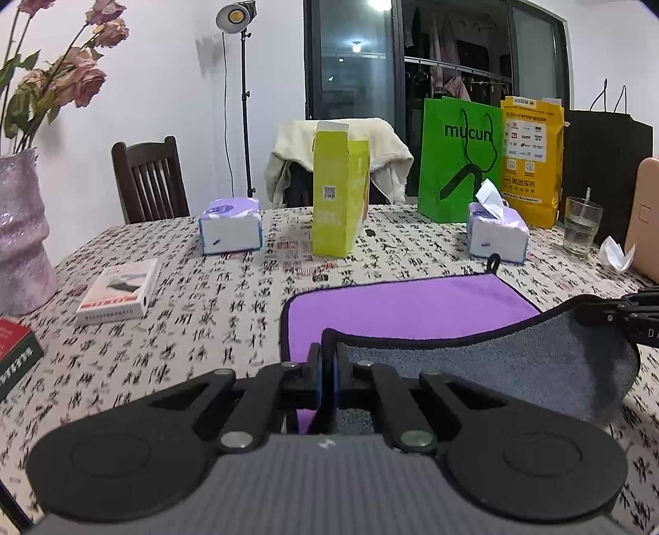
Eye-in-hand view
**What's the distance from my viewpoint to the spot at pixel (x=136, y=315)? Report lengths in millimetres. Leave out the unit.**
305

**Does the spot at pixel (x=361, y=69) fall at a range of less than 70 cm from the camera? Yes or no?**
no

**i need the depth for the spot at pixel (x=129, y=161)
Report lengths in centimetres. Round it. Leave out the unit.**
73

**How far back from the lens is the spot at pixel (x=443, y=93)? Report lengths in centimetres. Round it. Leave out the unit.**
253

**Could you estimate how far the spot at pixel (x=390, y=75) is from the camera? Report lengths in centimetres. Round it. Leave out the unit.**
177

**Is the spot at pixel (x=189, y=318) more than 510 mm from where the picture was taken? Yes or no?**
no

